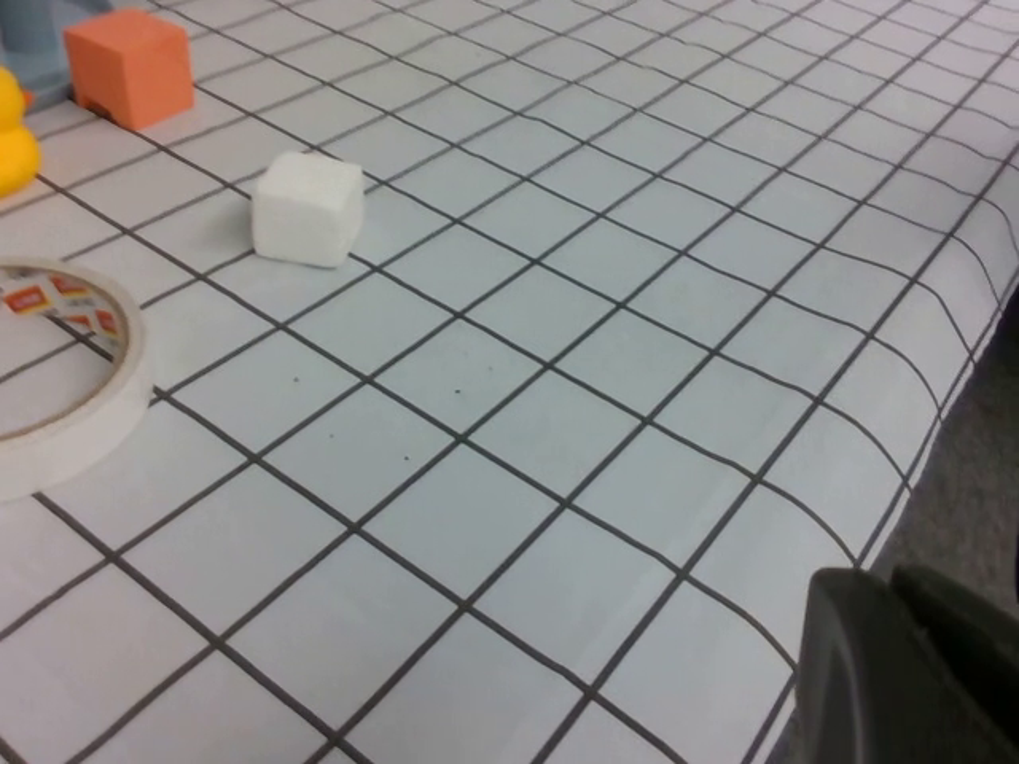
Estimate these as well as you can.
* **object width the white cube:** 43 mm
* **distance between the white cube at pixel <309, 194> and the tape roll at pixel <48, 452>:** 136 mm
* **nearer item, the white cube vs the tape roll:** the tape roll
